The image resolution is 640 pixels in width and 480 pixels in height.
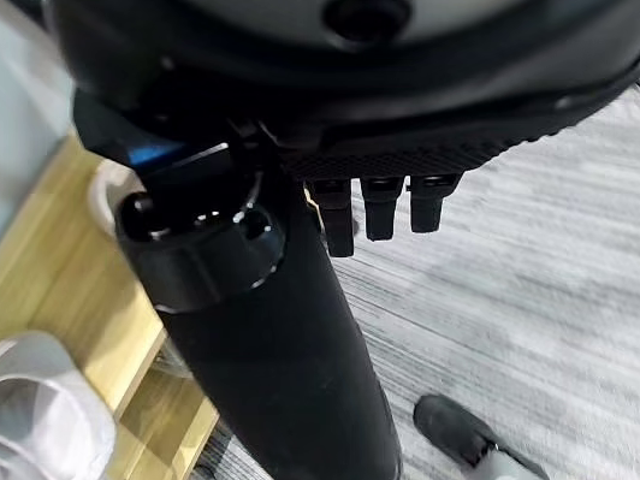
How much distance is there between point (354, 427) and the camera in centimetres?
7.5

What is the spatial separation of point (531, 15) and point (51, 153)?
1.797 feet

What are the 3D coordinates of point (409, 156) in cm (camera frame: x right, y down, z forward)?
(1.6, -1.5, 6.4)

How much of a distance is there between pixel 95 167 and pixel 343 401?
0.522m

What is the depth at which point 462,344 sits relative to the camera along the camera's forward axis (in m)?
0.570

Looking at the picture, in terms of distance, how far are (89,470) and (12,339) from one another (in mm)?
215

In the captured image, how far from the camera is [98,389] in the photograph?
0.361 m

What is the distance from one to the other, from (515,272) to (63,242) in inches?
25.98

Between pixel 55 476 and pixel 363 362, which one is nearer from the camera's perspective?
pixel 363 362

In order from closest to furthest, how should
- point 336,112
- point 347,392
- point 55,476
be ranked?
point 336,112
point 347,392
point 55,476

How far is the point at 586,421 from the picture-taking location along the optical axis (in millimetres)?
479

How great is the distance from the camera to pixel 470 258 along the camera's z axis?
2.025ft

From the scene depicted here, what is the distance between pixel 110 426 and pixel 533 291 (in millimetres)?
597

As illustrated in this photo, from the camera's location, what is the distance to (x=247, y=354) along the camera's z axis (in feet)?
0.201

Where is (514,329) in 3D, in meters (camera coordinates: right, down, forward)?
(0.309, 0.141, 0.555)

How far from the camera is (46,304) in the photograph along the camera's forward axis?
452mm

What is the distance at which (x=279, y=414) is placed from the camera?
0.068 m

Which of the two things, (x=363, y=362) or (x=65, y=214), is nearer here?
(x=363, y=362)

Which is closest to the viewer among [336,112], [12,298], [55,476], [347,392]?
[336,112]

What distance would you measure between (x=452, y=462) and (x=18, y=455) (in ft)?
1.734

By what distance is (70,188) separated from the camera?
47.7 cm

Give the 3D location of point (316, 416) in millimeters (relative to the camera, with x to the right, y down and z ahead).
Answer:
(-1, 35, 70)

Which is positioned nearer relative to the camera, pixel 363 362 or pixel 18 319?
pixel 363 362
